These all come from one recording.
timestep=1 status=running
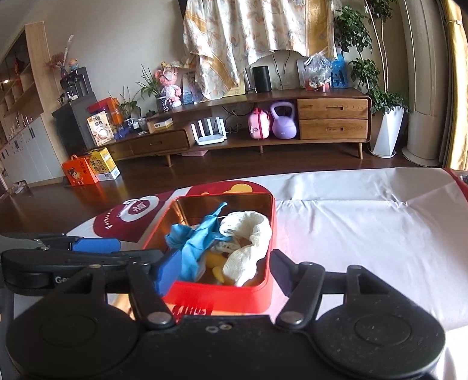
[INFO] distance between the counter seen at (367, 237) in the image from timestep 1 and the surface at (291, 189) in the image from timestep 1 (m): 0.190
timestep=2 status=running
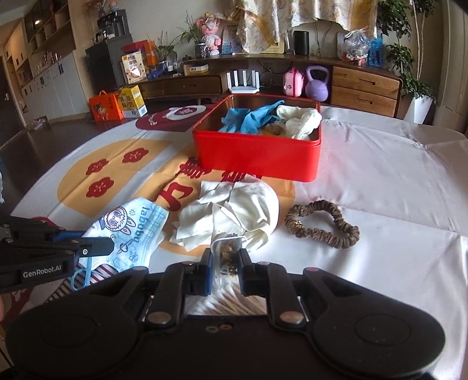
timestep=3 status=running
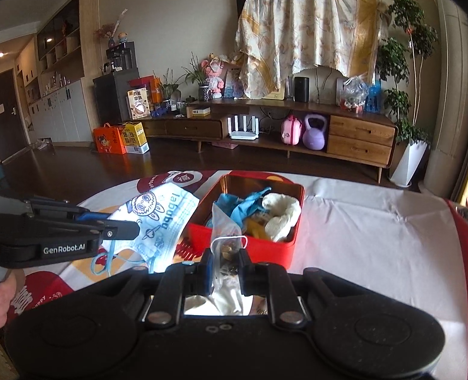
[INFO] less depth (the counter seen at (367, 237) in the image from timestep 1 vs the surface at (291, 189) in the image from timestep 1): counter seen at (367, 237) in the image from timestep 1
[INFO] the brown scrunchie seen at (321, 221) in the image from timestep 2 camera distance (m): 0.232
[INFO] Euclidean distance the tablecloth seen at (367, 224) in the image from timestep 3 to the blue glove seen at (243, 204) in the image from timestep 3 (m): 0.272
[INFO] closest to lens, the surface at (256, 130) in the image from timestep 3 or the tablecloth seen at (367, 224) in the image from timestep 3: tablecloth seen at (367, 224) in the image from timestep 3
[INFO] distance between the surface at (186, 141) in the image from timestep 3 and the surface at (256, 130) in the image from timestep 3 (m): 0.828
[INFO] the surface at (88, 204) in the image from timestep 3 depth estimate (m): 0.529
